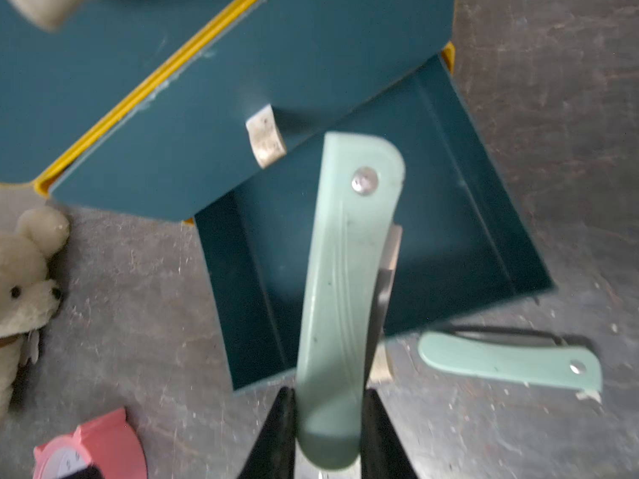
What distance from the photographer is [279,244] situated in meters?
0.245

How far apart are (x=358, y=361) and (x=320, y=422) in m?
0.020

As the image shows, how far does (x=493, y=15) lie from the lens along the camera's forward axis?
0.199 m

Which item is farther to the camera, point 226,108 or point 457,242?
point 457,242

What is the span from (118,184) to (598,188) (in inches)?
10.49

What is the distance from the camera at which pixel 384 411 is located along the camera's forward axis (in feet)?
0.260

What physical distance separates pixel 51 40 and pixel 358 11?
95 mm

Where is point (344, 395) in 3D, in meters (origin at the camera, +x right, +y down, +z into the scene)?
(0.008, 0.044, 0.086)

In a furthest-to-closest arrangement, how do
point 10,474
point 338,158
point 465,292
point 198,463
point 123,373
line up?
point 10,474
point 123,373
point 198,463
point 465,292
point 338,158

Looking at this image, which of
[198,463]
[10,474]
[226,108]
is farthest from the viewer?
[10,474]

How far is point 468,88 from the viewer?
0.661ft

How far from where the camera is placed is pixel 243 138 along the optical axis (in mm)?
140

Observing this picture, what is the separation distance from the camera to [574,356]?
15.6cm

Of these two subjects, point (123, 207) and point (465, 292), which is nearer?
point (123, 207)

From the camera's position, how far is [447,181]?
7.70 inches

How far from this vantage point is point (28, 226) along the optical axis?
35.5 centimetres

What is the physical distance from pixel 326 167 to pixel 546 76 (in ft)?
0.657

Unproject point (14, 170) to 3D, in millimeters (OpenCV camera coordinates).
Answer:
(-115, -25, 114)

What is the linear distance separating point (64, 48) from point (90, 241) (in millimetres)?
340

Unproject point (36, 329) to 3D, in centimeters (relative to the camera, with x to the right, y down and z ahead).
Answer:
(-34.9, 10.4, 36.9)

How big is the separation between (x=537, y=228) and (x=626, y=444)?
4.71 inches

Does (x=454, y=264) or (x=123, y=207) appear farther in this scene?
(x=454, y=264)

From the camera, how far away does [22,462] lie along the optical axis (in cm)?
36.1
